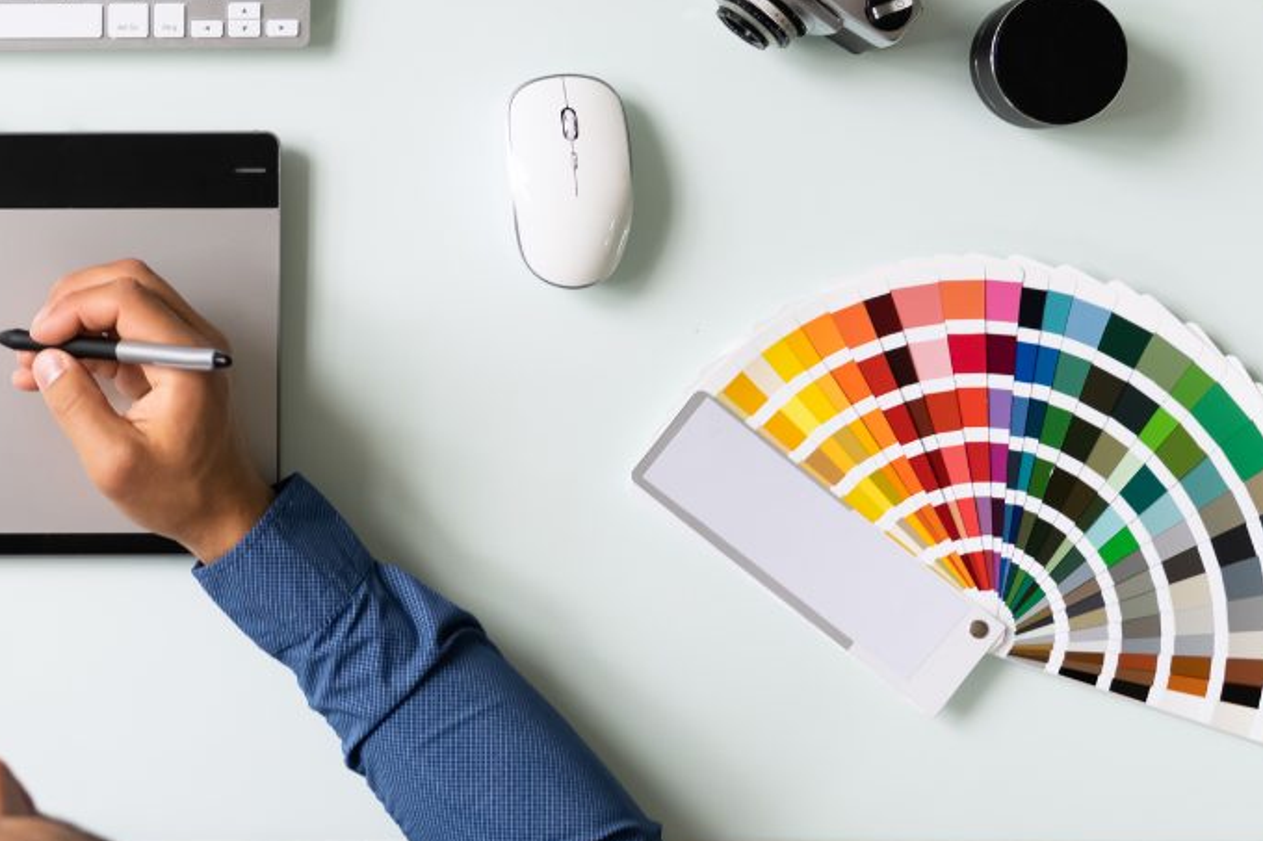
From the shirt cuff @ [288, 570] to the white computer mouse @ [571, 179] it is 23.3 cm.
The direct distance between the black cylindrical container @ [1050, 60] and the stylus pen @ [121, 351] works out to 46.5 cm.
In reality, the white computer mouse is 5.9 cm wide.
To grasp the shirt cuff @ [288, 570], the gripper must open about 7.2 cm.
Taking its longest dimension, the white computer mouse measures about 10.4 cm.
